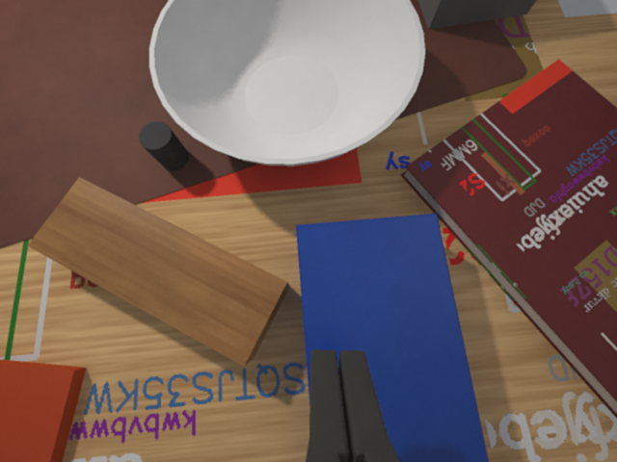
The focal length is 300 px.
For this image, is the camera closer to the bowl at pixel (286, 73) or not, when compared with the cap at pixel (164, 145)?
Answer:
Nope
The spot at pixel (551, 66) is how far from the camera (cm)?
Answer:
22.3 centimetres
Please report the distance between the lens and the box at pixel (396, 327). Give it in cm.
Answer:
15.5 centimetres
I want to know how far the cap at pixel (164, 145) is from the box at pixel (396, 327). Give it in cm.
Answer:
17.4 centimetres
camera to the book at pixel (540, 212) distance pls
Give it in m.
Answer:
0.193 metres
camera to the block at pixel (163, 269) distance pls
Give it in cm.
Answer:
17.2 centimetres
